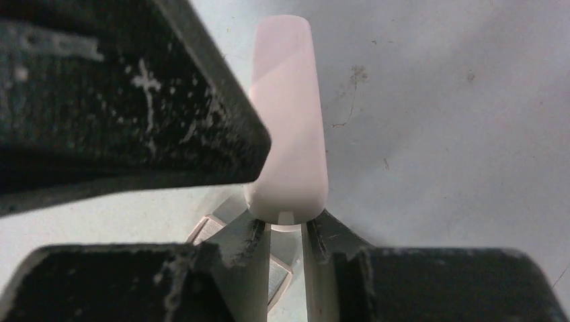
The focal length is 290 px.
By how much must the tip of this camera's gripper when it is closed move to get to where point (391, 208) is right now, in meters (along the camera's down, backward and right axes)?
(0.010, -0.018, 0.061)

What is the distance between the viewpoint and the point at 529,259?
1.32 inches

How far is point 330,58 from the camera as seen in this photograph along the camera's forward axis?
17.5cm

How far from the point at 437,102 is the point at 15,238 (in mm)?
254

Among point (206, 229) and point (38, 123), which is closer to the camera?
point (38, 123)

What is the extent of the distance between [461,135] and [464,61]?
1.87 inches

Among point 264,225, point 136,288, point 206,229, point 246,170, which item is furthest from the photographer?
point 206,229

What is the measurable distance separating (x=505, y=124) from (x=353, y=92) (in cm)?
9.5

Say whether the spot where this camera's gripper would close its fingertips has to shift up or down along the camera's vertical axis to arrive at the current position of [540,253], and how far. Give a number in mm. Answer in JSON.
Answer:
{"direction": "down", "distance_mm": 36}

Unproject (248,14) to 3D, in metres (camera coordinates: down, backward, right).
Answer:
(-0.090, -0.176, -0.024)

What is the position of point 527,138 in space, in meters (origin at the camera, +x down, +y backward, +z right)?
(-0.014, -0.175, 0.147)

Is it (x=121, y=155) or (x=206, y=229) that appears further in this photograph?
(x=206, y=229)

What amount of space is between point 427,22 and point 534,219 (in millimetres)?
136

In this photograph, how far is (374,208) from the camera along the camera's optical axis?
6.57 inches

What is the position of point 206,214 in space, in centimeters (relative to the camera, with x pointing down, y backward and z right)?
(3.0, -16.3, -4.5)

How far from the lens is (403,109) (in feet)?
0.57

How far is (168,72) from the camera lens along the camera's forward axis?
45 millimetres

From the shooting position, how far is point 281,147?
0.10 metres

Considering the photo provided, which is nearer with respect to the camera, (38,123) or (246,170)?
(38,123)

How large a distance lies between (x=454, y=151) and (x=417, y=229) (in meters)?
0.05

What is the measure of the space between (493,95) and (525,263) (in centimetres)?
18.4

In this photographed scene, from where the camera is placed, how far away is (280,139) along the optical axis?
101 millimetres

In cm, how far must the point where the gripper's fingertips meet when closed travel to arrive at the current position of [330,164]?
3.6

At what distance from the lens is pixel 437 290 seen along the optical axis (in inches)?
1.22

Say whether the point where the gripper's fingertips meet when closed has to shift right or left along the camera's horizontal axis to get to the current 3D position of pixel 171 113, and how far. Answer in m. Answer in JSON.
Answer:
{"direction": "left", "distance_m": 0.019}

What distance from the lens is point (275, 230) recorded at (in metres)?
0.16

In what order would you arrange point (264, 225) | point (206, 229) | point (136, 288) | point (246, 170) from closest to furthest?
1. point (136, 288)
2. point (246, 170)
3. point (264, 225)
4. point (206, 229)
